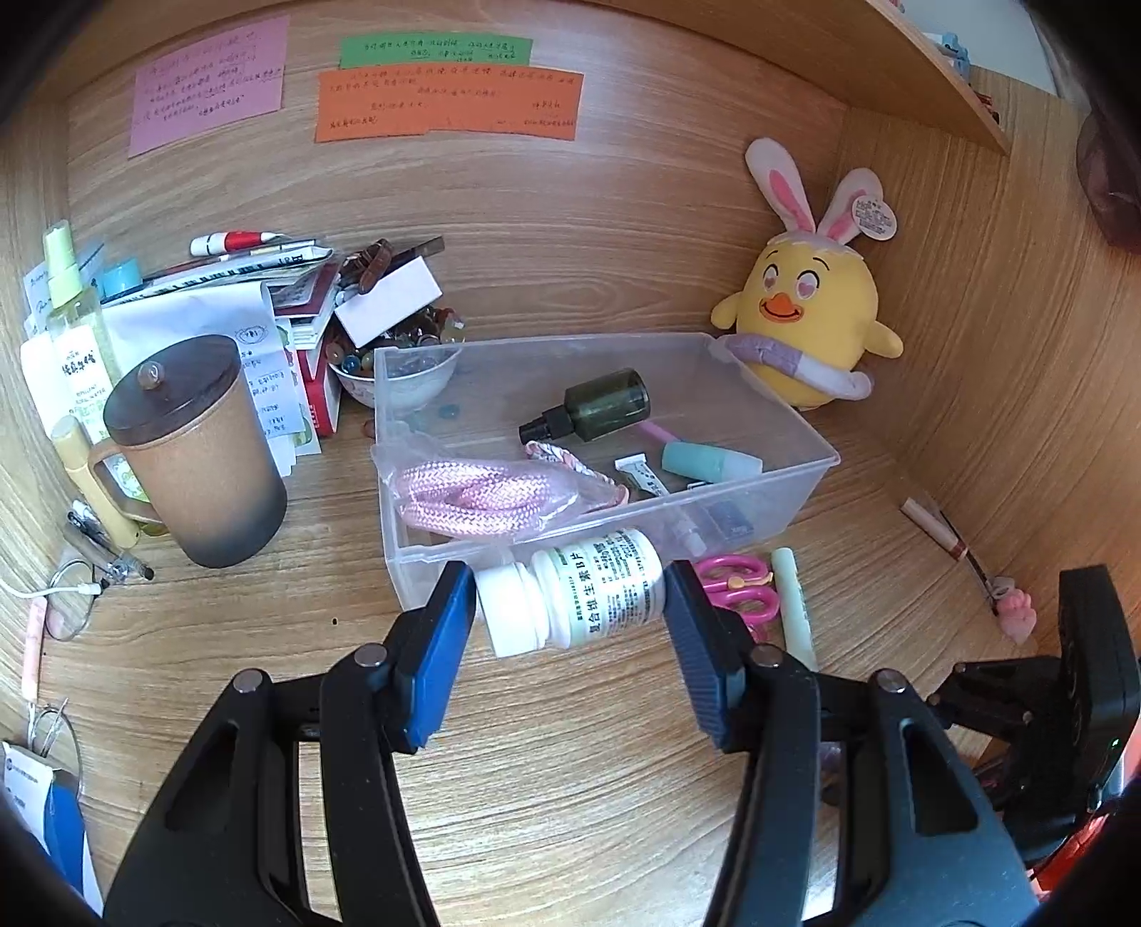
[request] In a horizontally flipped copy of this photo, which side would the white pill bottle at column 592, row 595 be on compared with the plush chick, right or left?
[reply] Right
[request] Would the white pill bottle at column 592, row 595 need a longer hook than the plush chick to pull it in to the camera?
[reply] No
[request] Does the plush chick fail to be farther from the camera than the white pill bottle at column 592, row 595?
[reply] No
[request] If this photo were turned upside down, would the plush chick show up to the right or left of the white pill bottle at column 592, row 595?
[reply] Left
